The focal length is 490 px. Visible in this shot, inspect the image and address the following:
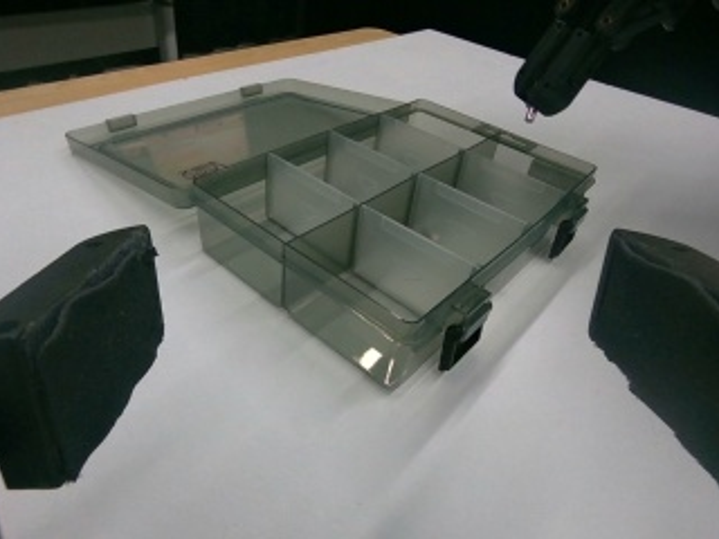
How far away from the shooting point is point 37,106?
15.00 inches

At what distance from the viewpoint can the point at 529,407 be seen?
8.04 inches

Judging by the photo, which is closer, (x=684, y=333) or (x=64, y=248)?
(x=684, y=333)

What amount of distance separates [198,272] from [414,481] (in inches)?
5.53

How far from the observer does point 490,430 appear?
0.192m

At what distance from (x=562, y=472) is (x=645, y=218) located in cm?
23.7

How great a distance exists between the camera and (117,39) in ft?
4.705

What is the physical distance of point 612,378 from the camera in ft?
0.735

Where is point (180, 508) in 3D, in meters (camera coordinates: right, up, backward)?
(-0.057, -0.076, -0.152)

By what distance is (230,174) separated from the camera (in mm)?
242

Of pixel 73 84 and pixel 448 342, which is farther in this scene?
pixel 73 84

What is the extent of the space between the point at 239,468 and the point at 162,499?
2.6 centimetres

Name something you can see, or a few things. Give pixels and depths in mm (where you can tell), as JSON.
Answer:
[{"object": "box", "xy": [360, 326], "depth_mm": 190}, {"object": "tiny pale pin", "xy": [529, 111]}]

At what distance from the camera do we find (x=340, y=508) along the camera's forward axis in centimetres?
16.0

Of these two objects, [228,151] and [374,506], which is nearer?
[374,506]

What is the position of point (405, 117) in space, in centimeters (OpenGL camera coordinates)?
(3.2, 10.6, -34.4)

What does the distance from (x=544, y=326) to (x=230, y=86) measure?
0.341 m

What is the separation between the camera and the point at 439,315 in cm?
18.1
